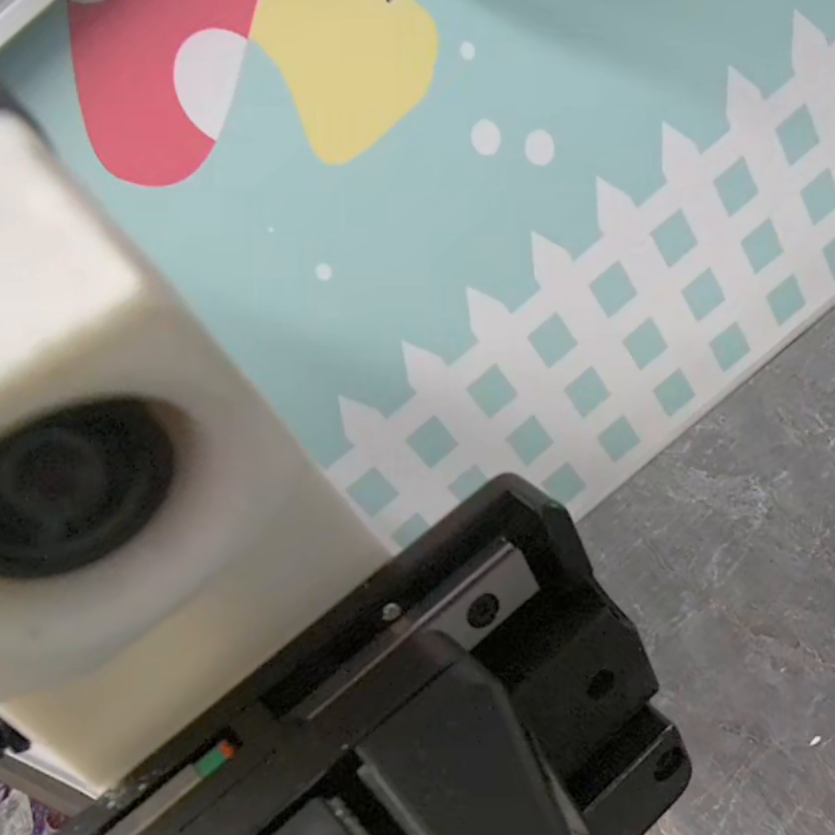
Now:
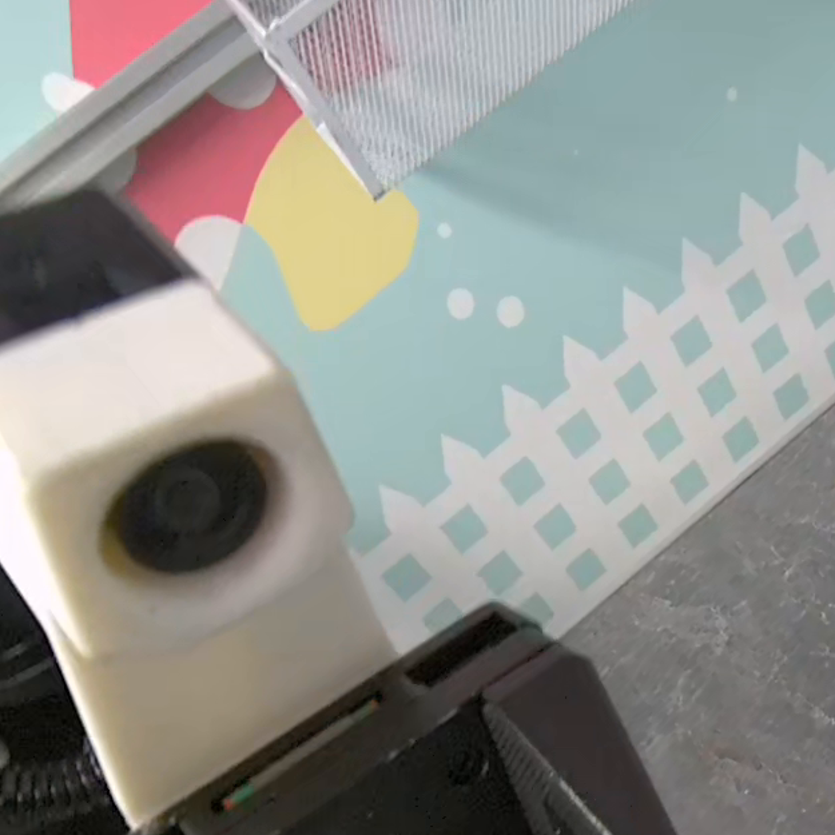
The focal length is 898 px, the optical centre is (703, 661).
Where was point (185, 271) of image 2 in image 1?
moved
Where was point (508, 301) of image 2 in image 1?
[537, 135]
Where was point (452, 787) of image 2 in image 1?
moved
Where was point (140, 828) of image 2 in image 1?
moved
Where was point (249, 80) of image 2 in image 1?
out of view
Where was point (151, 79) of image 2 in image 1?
out of view
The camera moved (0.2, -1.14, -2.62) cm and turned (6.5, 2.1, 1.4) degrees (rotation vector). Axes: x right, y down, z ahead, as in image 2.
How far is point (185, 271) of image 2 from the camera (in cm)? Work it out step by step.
Same point in image 1: it moved, so can't triangulate
Depth ~ 10.4 cm
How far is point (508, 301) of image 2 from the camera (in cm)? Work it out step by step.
Same point in image 1: (537, 135)
Lens distortion: small, but non-square pixels can throw off triangulation
Depth ~ 67.9 cm
